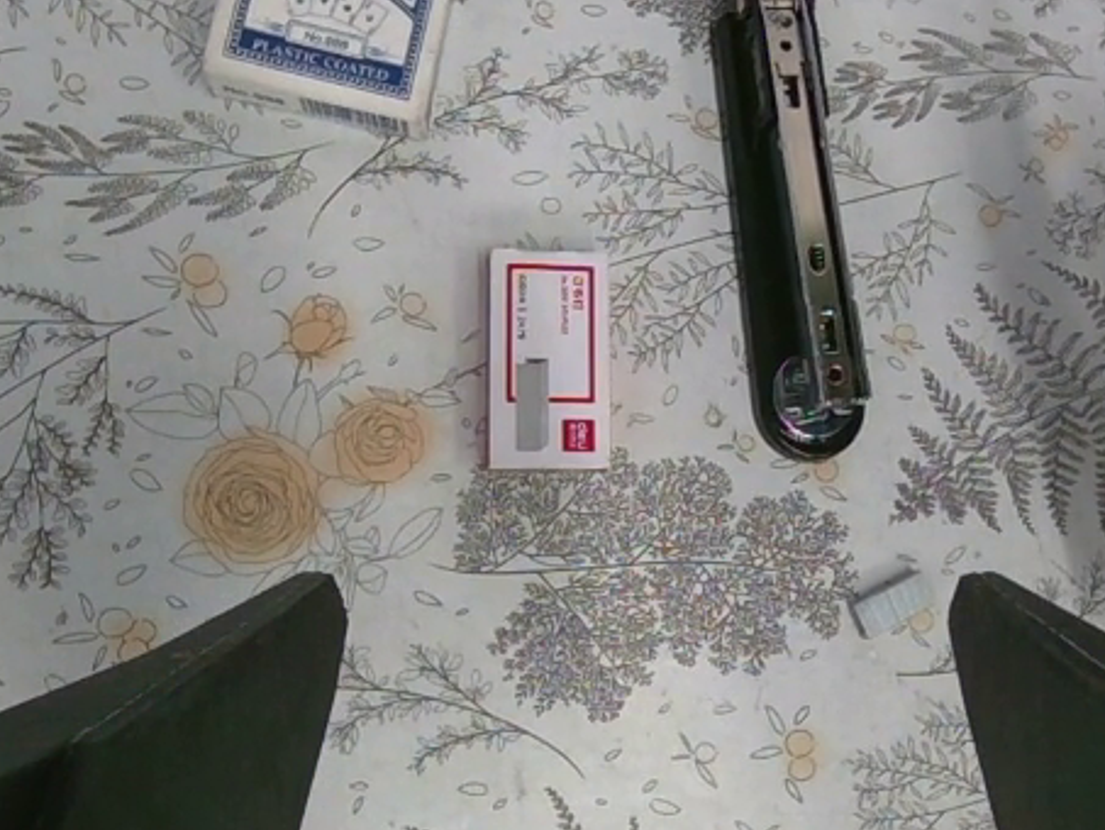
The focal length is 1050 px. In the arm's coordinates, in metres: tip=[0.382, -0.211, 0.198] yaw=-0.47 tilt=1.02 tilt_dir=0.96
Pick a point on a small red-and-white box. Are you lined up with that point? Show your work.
Small red-and-white box: pixel (552, 372)
Where the gripper would land if it went straight down: (530, 585)
Gap right in the image ~ 0.003 m
Gap up in the image ~ 0.064 m
Image right, in the arm's axes = (cos(yaw), sin(yaw)) = (cos(-0.47), sin(-0.47)) = (0.892, -0.453)
Image up, in the arm's axes = (-sin(yaw), cos(yaw)) = (0.453, 0.892)
Move = gap right * image right + gap up * image up = 0.003 * (0.892, -0.453) + 0.064 * (0.453, 0.892) = (0.032, 0.056) m
Target = tip + move = (0.382, -0.211) + (0.032, 0.056) = (0.414, -0.155) m
Distance to move = sqrt(0.032**2 + 0.056**2) = 0.064 m
Lined up (within 0.02 m)? 0.064 >= 0.02, so no
